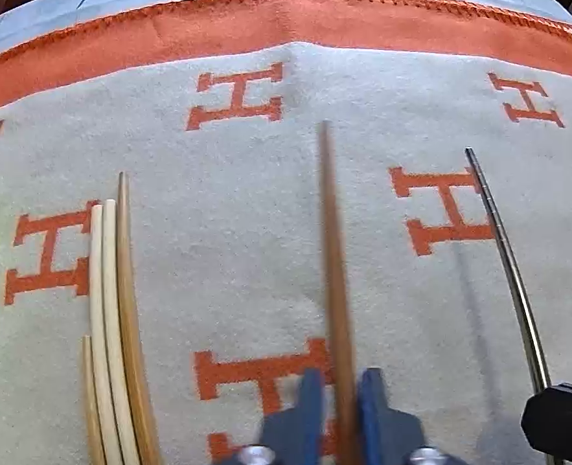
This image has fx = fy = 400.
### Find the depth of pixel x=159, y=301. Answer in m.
approx. 0.139 m

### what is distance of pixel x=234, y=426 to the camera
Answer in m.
approx. 0.116 m

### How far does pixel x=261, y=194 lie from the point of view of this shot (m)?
approx. 0.163 m

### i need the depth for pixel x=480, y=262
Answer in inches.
approx. 5.8 in

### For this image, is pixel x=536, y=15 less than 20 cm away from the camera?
no

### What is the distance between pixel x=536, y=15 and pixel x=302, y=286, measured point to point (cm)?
approx. 37.0 cm

